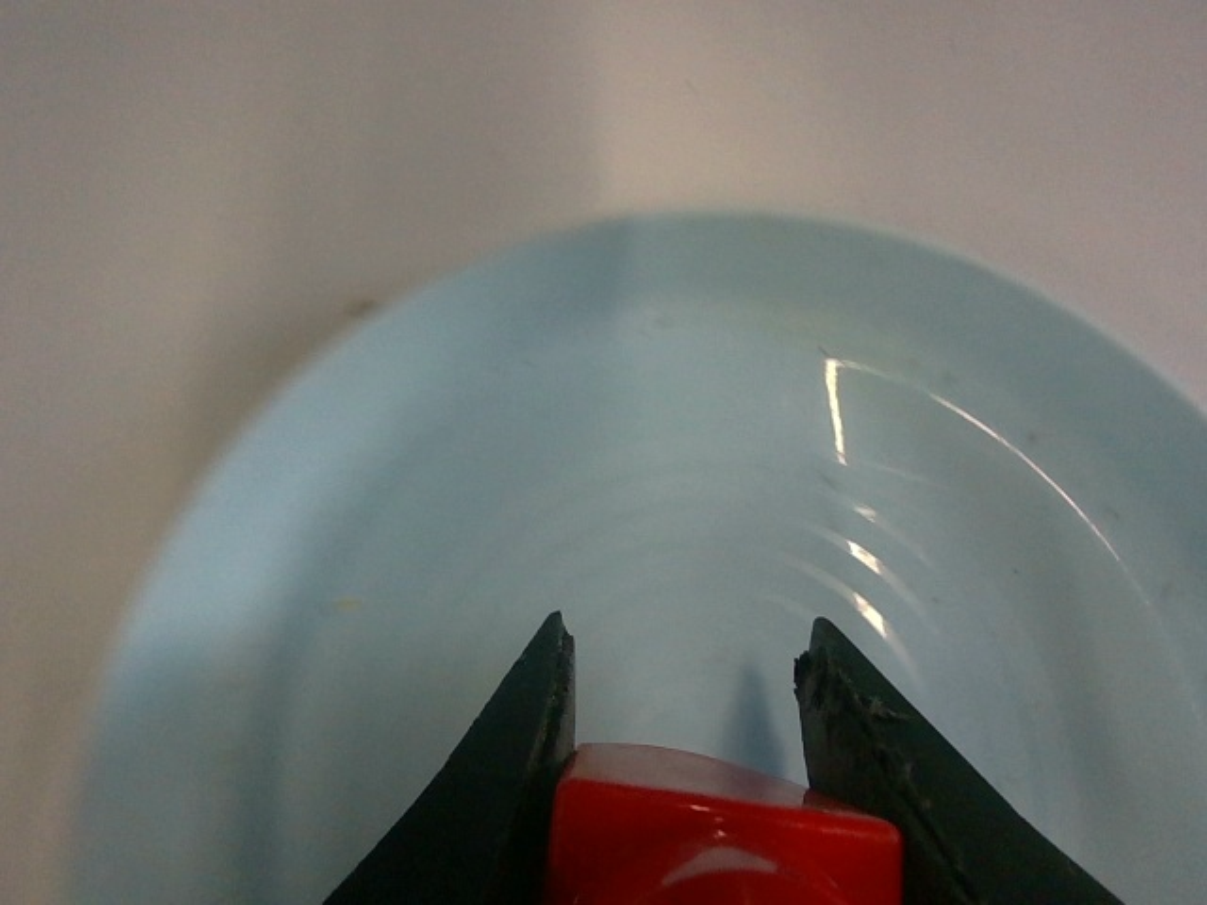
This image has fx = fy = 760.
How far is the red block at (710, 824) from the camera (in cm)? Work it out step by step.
Actual size: about 3.1 cm
Opposite edges: (553, 824), (891, 824)
Size in pixels = 891 - 553 = 338 px
Distance = focal length * actual size / size in pixels = 760 * 3.1 / 338 = 7.0 cm
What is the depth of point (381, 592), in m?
0.141
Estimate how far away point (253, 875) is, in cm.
12.1
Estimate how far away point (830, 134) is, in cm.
18.3
